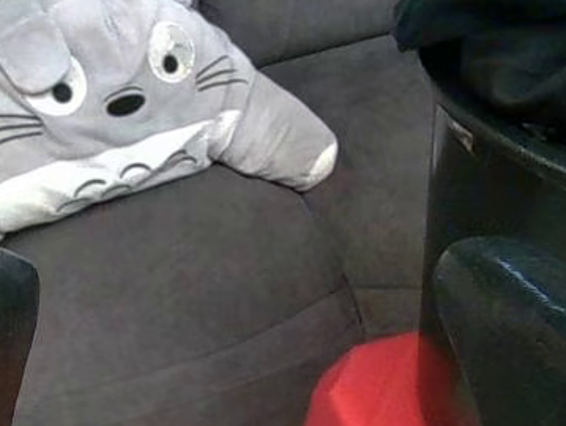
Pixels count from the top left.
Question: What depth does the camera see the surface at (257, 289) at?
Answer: 60.7 cm.

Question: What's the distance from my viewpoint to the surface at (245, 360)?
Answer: 59.7 cm.

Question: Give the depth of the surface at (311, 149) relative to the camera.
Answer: 69.6 cm.

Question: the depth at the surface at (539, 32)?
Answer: 24.2 cm.

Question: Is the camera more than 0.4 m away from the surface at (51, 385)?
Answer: Yes.

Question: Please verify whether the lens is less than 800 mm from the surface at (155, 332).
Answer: Yes.

